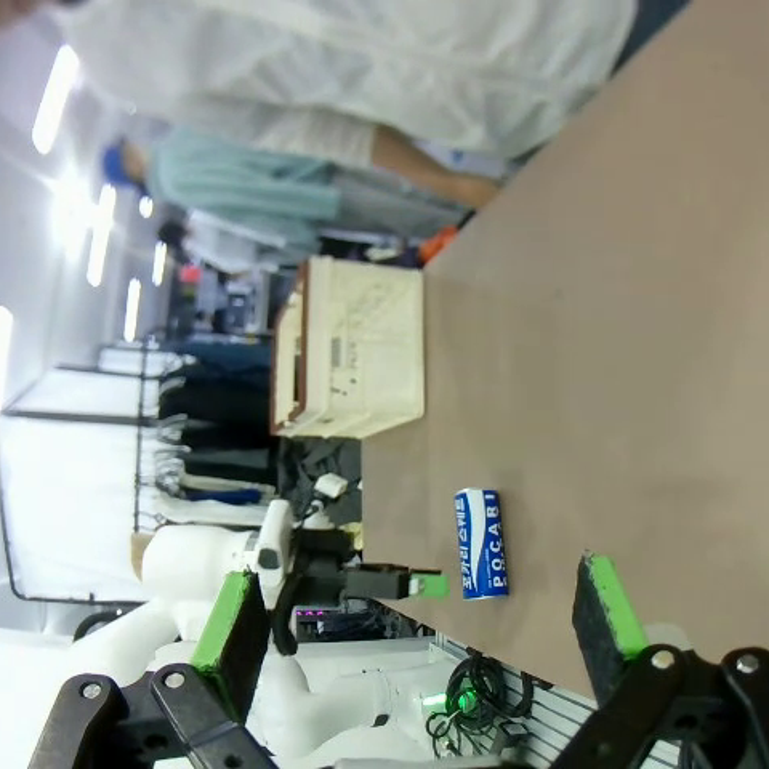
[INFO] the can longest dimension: 130 millimetres
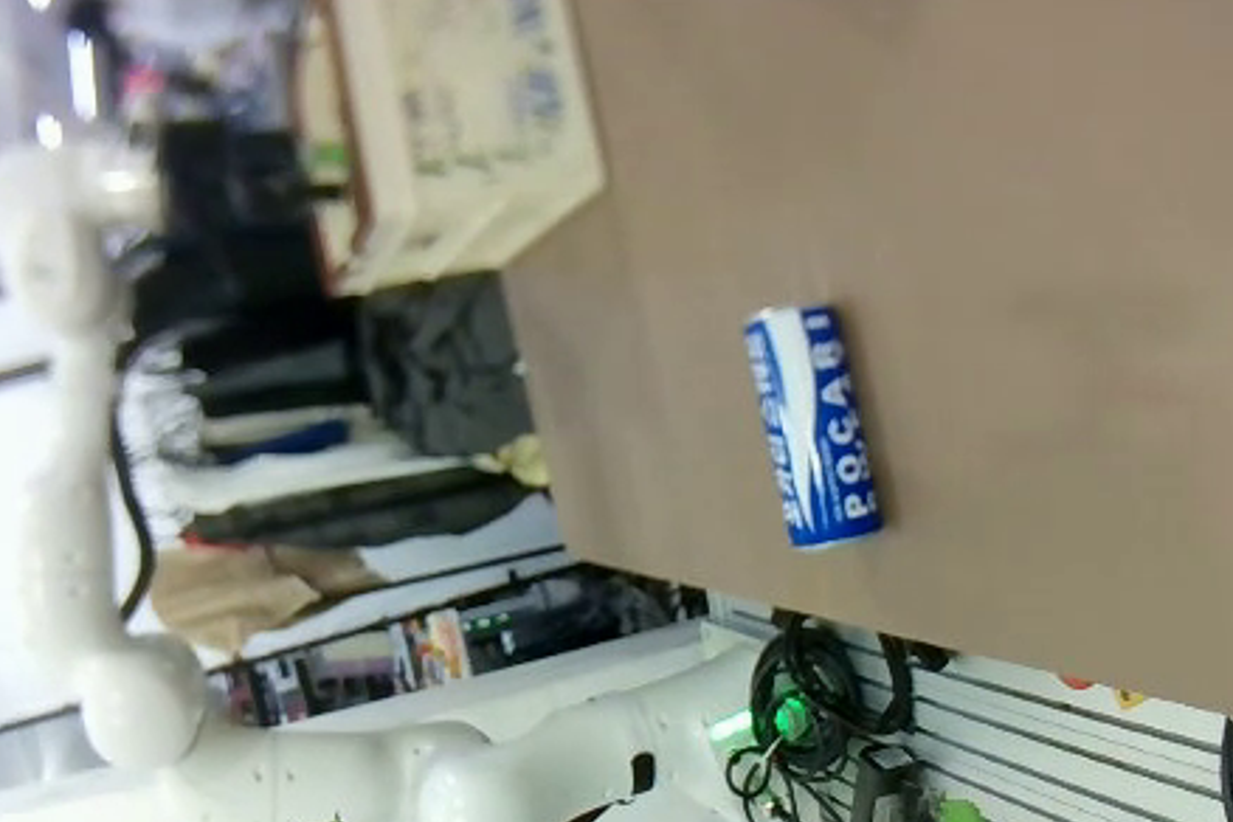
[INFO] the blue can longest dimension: 131 millimetres
